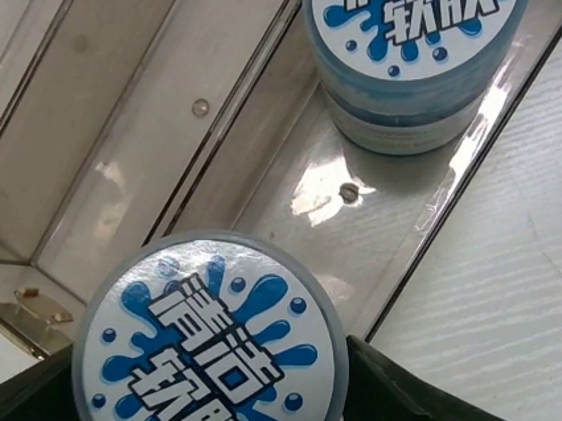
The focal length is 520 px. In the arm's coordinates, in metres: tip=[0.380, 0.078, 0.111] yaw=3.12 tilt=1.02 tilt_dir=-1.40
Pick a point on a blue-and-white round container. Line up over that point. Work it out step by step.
Blue-and-white round container: pixel (410, 36)
Where the gripper would land: (216, 348)
Offset right in the picture ≈ 0.057 m
Offset up in the picture ≈ 0.089 m
Picture right, in the arm's axes = (cos(yaw), sin(yaw)) = (cos(3.12), sin(3.12)) = (-1.000, 0.022)
Picture up, in the arm's axes = (-sin(yaw), cos(yaw)) = (-0.022, -1.000)
Move = offset right × picture right + offset up × picture up = 0.057 × (-1.000, 0.022) + 0.089 × (-0.022, -1.000) = (-0.059, -0.088) m
New position = tip + move = (0.380, 0.078) + (-0.059, -0.088) = (0.321, -0.010) m
Distance to move = √((-0.059)² + (-0.088)²) = 0.106 m
Already lined up (within 0.02 m)? 0.106 ≥ 0.02, so no
